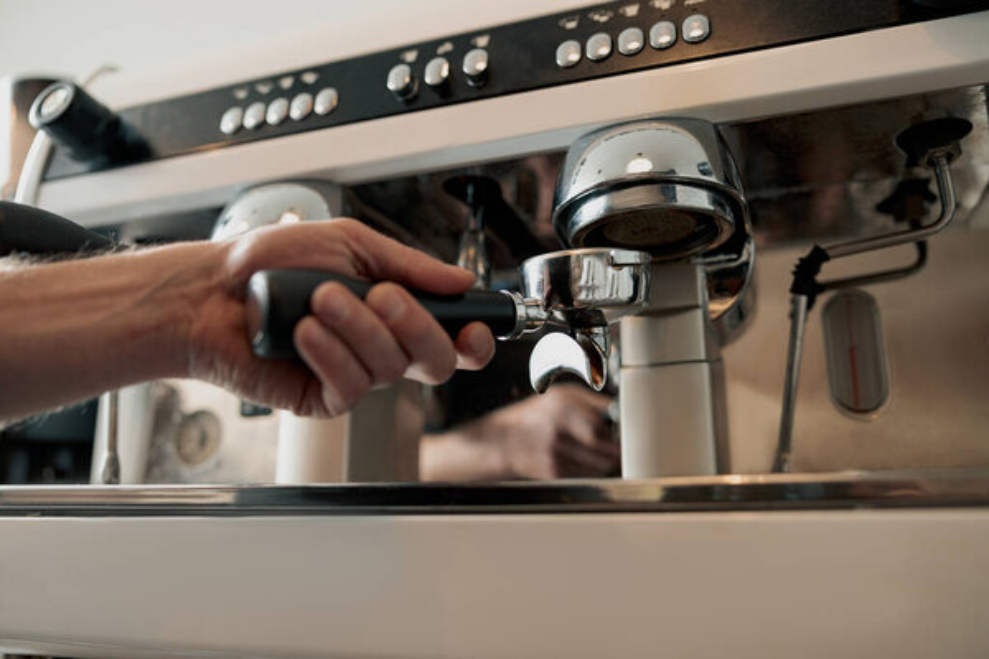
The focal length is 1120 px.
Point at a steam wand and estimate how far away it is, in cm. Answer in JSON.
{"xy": [806, 271], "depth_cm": 76.8}
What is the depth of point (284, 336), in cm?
47.8
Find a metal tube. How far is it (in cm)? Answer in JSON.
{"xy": [792, 379], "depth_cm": 76.6}
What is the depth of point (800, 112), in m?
0.680
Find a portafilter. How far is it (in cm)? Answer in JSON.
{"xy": [505, 312], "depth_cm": 54.3}
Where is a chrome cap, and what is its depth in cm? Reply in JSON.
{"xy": [650, 190], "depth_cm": 63.8}
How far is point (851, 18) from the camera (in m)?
0.654
